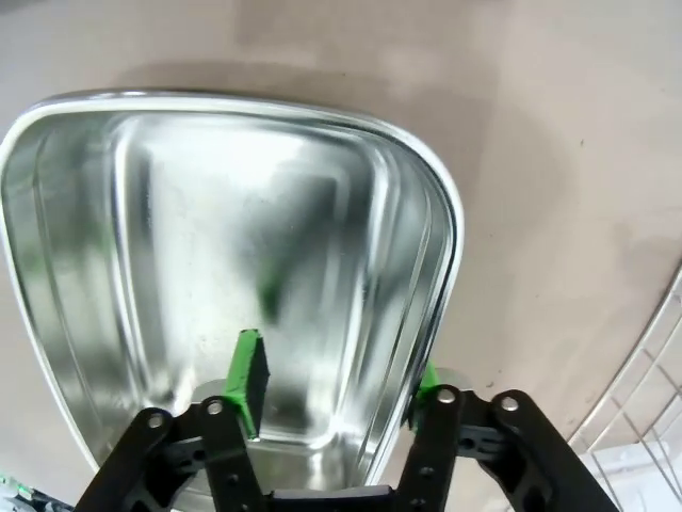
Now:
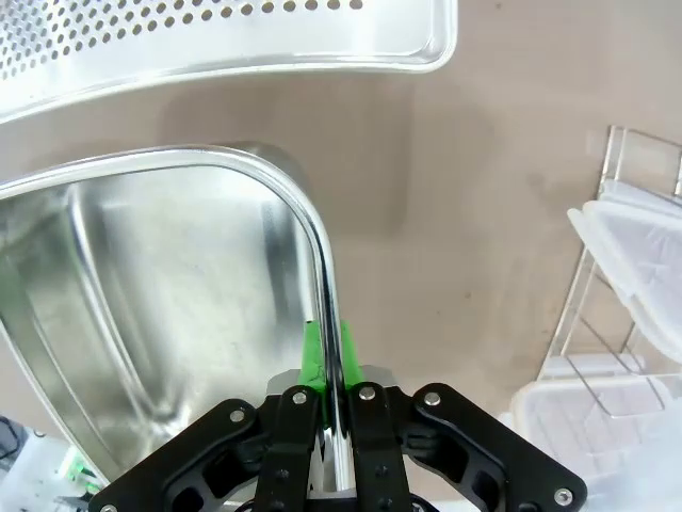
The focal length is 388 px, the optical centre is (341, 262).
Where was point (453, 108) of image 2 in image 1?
[530, 99]
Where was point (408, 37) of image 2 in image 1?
out of view
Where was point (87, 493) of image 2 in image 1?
[19, 495]
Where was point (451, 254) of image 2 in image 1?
[480, 331]
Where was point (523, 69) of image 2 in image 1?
[635, 62]
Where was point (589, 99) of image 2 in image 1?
out of view
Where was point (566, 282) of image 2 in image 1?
[616, 367]
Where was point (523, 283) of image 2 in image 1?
[566, 370]
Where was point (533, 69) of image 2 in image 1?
[647, 65]
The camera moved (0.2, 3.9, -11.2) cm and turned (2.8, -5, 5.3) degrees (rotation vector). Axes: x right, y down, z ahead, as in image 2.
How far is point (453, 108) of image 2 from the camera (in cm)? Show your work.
Match in image 1: (530, 99)
Lens distortion: too large to triangulate
Estimated depth: about 23.1 cm
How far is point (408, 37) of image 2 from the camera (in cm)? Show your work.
Match in image 1: out of view, so can't triangulate
Estimated depth: about 21.3 cm
